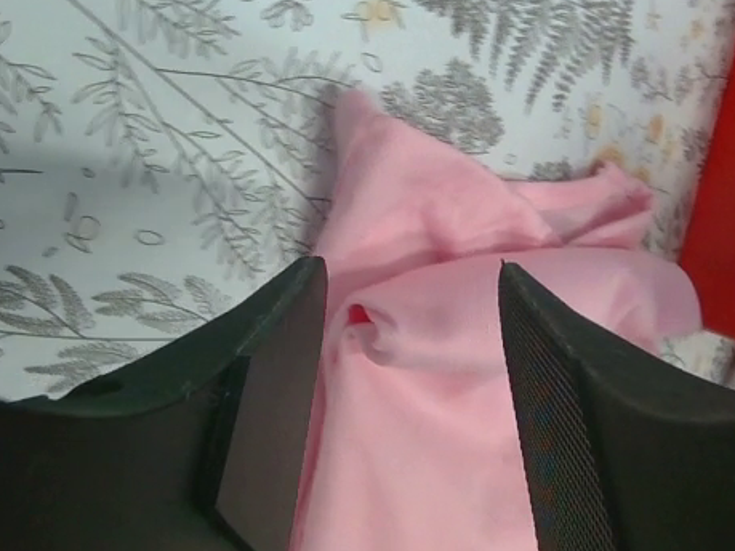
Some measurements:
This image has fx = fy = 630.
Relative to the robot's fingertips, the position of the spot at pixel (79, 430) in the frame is lower.
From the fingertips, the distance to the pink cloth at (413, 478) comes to 5.0 inches.
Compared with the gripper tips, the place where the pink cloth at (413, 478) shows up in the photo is lower.
